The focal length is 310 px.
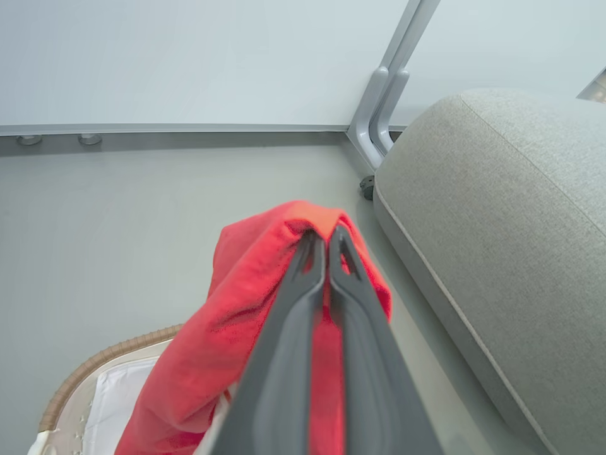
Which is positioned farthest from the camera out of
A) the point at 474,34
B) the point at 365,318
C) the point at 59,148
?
the point at 474,34

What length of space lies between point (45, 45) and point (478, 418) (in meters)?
0.86

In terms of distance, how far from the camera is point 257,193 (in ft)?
2.13

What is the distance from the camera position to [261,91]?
60.4 cm

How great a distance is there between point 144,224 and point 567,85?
142.8 centimetres

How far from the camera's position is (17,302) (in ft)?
1.36

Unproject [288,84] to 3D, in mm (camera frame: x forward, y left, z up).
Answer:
(614, 28, 287)

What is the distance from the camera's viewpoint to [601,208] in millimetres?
332

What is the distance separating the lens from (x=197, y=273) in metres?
0.51

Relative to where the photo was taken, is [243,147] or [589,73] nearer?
[243,147]

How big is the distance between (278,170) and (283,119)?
0.372ft

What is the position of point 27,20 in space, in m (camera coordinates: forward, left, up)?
(0.384, 0.355, 0.266)

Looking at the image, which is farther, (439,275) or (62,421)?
(439,275)

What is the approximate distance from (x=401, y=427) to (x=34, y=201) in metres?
0.64

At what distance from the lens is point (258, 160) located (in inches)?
28.03

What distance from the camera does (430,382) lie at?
0.51m

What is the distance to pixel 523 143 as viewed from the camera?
0.39 meters

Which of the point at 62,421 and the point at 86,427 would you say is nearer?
the point at 62,421

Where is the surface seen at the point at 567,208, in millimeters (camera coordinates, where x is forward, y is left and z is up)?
(343, -313, 22)

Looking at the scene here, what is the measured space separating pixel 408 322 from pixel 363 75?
0.52 m

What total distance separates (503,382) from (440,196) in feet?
0.91

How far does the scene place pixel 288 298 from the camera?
0.07 m

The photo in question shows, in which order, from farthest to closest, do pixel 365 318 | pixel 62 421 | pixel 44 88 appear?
1. pixel 44 88
2. pixel 62 421
3. pixel 365 318
